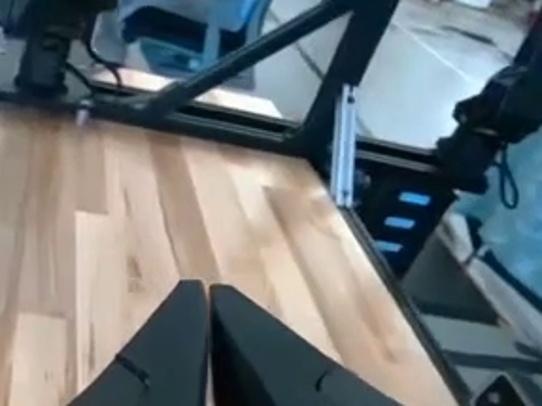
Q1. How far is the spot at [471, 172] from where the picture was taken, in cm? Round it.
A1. 94

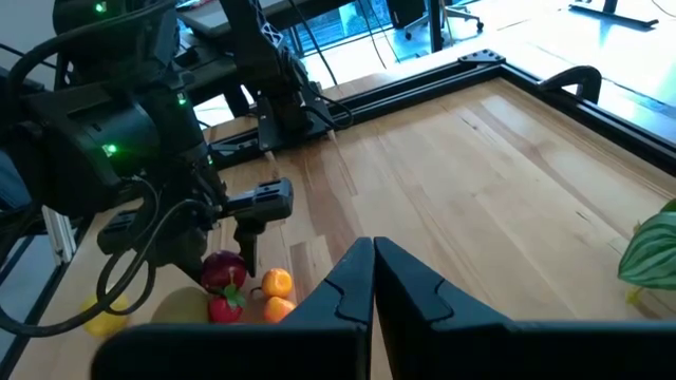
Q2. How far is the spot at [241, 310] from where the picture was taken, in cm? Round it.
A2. 34

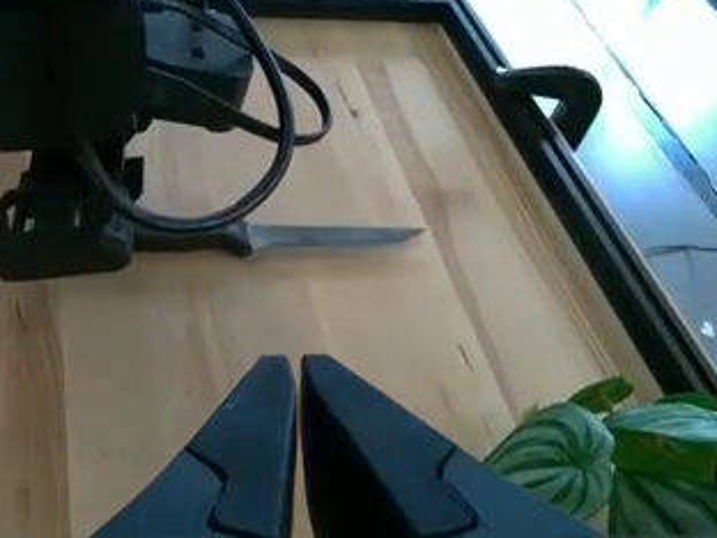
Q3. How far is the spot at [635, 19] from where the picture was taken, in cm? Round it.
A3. 266

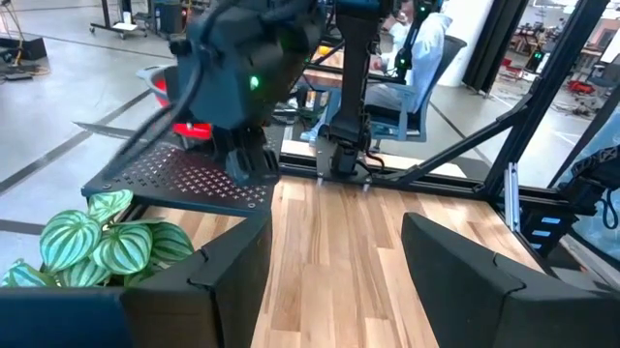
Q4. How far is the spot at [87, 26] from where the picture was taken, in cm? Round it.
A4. 502

